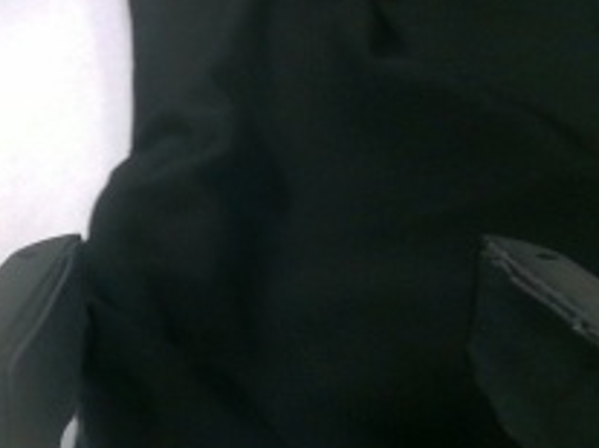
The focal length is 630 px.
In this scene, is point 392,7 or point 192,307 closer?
point 192,307

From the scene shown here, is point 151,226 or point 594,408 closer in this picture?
point 594,408

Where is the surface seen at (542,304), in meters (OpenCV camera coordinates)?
(0.030, 0.010, 0.083)

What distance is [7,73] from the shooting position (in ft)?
0.664

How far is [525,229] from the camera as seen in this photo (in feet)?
0.498

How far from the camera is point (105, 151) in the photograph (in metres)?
0.180

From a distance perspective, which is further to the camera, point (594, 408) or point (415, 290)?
point (415, 290)

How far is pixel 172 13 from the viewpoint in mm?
206

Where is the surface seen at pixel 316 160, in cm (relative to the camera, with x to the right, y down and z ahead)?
(0.4, -1.7, 17.1)

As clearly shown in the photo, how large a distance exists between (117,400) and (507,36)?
154 millimetres

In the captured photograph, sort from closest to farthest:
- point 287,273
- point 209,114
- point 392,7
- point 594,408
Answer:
1. point 594,408
2. point 287,273
3. point 209,114
4. point 392,7

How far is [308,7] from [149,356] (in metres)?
0.129

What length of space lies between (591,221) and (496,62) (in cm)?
6.2

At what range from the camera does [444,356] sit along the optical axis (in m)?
0.123

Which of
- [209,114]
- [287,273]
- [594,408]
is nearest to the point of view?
[594,408]

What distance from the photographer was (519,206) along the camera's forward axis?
15.6cm

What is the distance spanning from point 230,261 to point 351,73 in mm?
74

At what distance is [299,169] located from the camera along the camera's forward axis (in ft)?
0.556

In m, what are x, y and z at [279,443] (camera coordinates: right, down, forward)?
(-0.004, 0.039, 0.111)

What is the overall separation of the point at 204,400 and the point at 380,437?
0.033 meters

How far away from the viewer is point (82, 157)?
179 millimetres

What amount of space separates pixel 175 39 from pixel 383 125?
73 mm

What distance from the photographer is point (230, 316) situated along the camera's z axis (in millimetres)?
135
